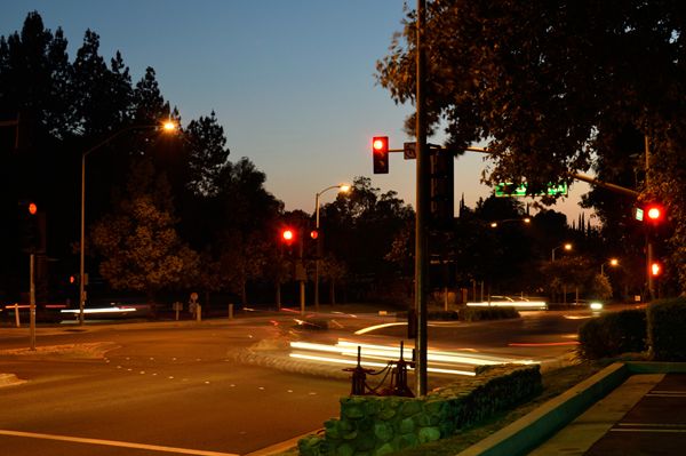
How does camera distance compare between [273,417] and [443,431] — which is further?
[273,417]

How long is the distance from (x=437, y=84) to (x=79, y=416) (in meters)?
8.00

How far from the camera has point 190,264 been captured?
53219mm

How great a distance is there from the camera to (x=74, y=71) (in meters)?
72.0

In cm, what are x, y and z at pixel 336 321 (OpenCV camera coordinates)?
(-32, 479, 4622)

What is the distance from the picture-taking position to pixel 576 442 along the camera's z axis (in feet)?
32.4

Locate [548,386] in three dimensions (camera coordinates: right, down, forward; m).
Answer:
(3.23, 2.50, 14.24)

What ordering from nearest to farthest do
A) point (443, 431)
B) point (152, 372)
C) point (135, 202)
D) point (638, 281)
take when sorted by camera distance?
point (443, 431) < point (152, 372) < point (135, 202) < point (638, 281)

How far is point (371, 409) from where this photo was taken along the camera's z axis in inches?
411

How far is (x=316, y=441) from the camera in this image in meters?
11.1

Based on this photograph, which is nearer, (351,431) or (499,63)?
(351,431)

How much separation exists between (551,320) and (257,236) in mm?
24221

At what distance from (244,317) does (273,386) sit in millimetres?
37042

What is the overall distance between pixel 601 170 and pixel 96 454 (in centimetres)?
1167

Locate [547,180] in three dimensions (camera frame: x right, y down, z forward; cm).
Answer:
(335, -79, 1487)

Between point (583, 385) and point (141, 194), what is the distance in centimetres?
4146

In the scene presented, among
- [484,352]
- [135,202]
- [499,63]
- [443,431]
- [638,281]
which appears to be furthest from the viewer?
[638,281]

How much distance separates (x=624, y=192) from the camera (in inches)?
974

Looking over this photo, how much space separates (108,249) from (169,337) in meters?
19.6

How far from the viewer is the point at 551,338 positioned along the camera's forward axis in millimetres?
36469

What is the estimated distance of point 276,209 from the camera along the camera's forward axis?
74.7 meters

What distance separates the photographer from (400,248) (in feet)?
180

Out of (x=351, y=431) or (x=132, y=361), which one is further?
(x=132, y=361)
